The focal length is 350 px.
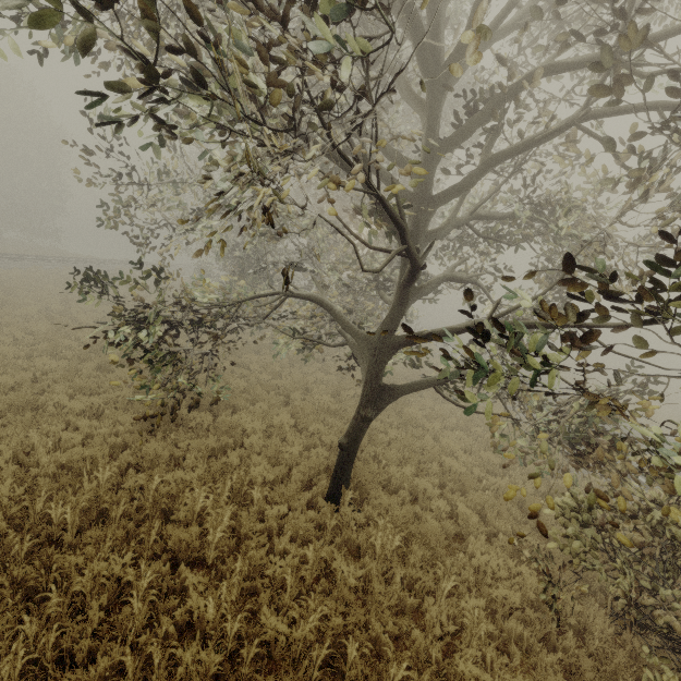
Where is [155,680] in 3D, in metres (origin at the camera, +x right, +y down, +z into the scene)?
(-1.92, 3.53, 3.66)

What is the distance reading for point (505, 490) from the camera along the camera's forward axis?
8.73 meters

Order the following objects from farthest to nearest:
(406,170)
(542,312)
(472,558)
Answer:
(472,558)
(542,312)
(406,170)

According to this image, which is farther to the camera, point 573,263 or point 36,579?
point 36,579

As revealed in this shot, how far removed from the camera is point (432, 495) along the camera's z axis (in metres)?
7.91

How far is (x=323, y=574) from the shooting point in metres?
5.73

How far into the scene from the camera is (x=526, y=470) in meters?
10.5

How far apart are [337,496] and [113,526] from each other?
12.5 ft

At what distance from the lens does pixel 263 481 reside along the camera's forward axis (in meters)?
7.25

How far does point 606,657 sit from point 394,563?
342 centimetres

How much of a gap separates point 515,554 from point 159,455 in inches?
292

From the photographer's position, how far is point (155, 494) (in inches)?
221

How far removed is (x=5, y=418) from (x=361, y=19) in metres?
11.2

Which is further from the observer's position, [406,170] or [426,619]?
[426,619]

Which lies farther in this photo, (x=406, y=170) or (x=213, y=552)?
(x=213, y=552)

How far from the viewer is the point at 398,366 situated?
1926 cm

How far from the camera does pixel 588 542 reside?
540cm

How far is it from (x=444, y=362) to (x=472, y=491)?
661 cm

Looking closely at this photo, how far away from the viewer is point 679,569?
16.2ft

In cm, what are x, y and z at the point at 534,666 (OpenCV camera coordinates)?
(277, 464, 496)

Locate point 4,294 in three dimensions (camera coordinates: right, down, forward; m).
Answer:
(-16.24, -2.22, 17.02)

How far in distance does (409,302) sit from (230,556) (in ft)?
17.6

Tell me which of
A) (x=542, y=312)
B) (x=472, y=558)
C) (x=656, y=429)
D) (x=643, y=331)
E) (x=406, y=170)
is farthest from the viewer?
(x=643, y=331)
